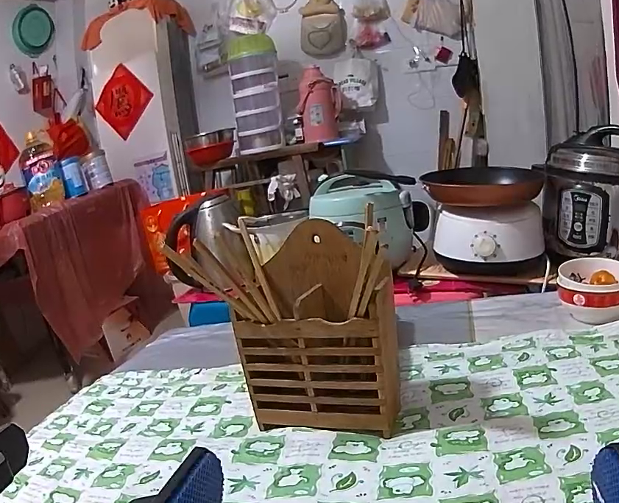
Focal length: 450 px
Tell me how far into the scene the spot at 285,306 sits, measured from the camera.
The camera is 462 millimeters from the spot at 285,306.

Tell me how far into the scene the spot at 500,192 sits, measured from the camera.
The camera is 746 millimeters from the spot at 500,192.

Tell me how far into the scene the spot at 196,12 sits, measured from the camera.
The camera is 2402 millimeters from the spot at 196,12.

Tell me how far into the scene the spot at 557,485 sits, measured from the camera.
The camera is 260 millimeters from the spot at 557,485.

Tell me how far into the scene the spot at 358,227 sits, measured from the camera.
The camera is 863 millimeters from the spot at 358,227.

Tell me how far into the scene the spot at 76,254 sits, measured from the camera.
The camera is 1692 millimeters from the spot at 76,254.

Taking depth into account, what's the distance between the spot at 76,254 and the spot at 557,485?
Looks like 1838 millimeters.

